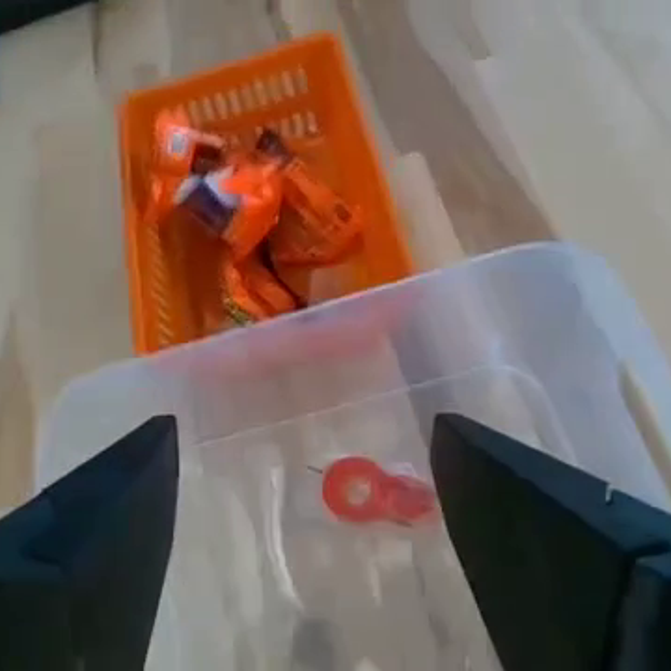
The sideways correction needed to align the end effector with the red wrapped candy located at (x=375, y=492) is 35 millimetres to the right.
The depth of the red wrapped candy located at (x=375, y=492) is 244 millimetres.
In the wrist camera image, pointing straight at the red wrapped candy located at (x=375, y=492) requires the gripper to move down.
